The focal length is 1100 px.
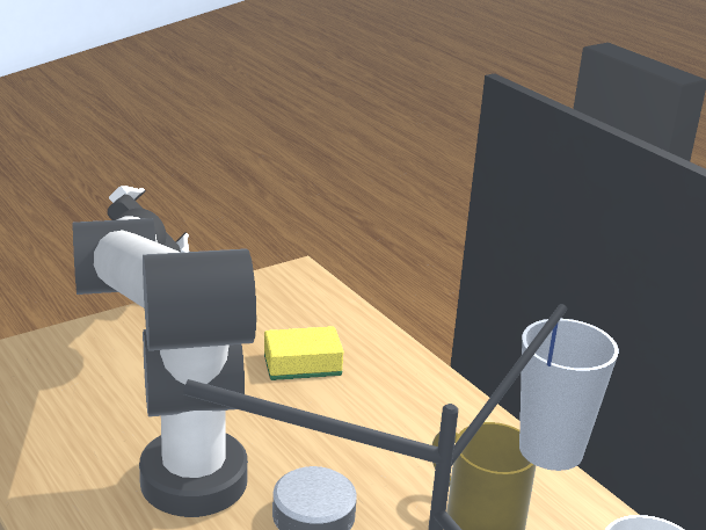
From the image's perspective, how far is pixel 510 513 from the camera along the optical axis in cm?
108.9

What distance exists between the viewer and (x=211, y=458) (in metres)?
1.119

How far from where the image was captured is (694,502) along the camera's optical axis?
5.055 ft

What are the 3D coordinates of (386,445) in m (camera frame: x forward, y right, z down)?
(0.745, 0.023, 0.122)

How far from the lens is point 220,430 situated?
3.659 feet

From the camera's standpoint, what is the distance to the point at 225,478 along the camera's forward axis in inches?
44.25

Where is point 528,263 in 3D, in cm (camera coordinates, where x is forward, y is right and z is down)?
(171.1, 27.2, -0.2)

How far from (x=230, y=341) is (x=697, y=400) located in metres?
0.781

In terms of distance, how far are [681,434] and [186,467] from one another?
2.458 feet

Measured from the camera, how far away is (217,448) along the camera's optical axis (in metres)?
1.121

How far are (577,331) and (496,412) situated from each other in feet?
1.409

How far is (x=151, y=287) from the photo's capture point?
0.935 meters

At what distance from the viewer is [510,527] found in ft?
3.604

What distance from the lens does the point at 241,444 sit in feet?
3.865

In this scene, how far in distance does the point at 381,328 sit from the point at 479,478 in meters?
0.416

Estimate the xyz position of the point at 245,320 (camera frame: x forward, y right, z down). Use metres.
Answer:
(0.955, -0.094, 0.049)

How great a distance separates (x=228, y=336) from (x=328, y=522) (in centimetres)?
24.0
